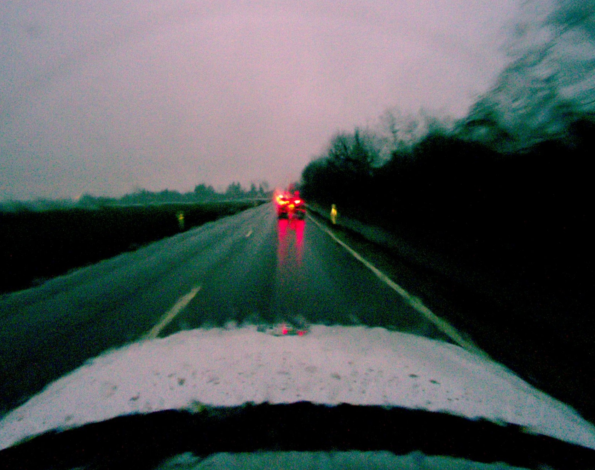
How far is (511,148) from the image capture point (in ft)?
47.0

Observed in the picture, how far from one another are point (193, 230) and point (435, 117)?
17.4 metres

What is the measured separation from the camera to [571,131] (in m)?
11.1

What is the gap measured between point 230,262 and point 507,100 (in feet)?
38.7

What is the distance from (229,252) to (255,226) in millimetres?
7523

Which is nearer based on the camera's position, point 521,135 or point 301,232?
point 521,135

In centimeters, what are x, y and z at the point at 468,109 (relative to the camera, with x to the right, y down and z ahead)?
(702, -510, 1401)

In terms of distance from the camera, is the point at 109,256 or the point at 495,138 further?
the point at 495,138

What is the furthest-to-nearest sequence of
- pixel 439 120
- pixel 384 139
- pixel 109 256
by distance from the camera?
pixel 384 139
pixel 439 120
pixel 109 256

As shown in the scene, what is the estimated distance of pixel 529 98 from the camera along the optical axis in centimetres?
1273

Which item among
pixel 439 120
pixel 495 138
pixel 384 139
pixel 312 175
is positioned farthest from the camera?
pixel 312 175

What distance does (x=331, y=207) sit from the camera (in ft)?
63.4

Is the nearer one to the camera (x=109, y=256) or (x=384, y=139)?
(x=109, y=256)

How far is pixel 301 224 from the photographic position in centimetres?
2470

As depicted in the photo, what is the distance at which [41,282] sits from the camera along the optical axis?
273 inches

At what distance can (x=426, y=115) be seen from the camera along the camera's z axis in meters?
22.6

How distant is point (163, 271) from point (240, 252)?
2482 mm

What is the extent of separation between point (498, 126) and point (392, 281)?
11.7m

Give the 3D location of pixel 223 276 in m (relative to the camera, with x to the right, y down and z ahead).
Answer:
(-1.48, 0.79, 6.88)

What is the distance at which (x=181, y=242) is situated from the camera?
1946cm

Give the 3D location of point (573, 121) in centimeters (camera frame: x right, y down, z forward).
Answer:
(741, -303, 935)

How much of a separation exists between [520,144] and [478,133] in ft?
12.3

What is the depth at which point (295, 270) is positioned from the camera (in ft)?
23.5
